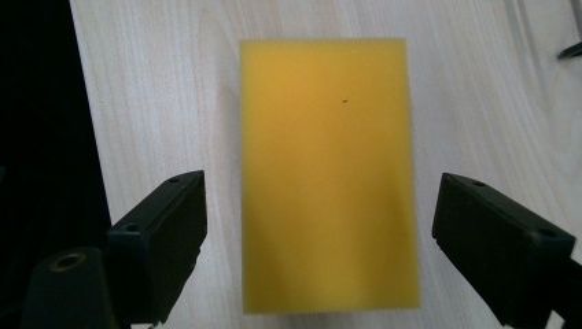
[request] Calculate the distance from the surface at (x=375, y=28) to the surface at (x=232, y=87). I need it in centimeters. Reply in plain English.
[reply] The surface at (x=375, y=28) and the surface at (x=232, y=87) sit about 8.3 centimeters from each other.
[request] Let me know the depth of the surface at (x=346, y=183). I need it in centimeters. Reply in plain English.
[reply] The range from the camera to the surface at (x=346, y=183) is 11.8 centimeters.
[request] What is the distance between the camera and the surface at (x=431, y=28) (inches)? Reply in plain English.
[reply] The camera is separated from the surface at (x=431, y=28) by 6.3 inches.
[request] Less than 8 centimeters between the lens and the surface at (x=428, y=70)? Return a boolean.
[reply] False
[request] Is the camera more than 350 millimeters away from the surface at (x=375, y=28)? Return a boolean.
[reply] False
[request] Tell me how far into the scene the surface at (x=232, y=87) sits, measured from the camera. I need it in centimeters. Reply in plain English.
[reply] From where the picture was taken, the surface at (x=232, y=87) is about 15.6 centimeters away.
